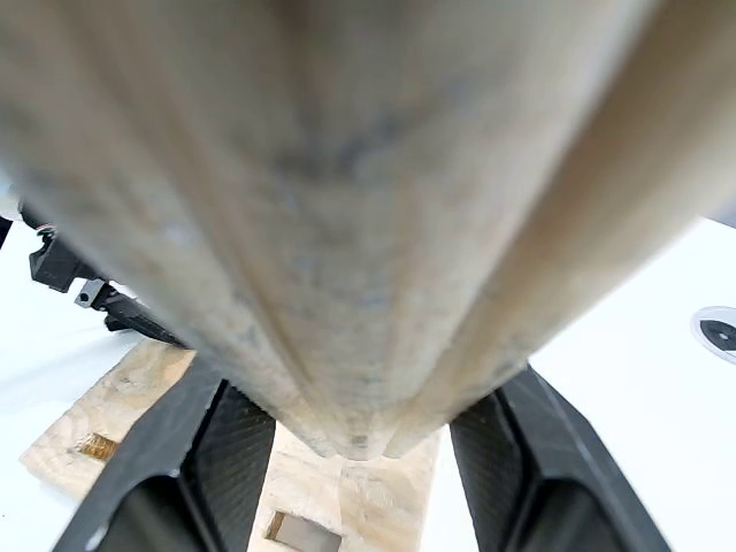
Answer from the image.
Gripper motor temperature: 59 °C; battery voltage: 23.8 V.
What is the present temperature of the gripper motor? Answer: The gripper motor temperature is 59 °C.
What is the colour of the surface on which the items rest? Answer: The items rest on a white surface.
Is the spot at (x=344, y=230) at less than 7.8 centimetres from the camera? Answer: yep
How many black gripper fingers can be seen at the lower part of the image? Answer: Two black gripper fingers can be seen.
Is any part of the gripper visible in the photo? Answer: Yes, it is.
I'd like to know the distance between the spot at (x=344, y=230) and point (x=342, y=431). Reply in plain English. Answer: About 5.5 centimetres.
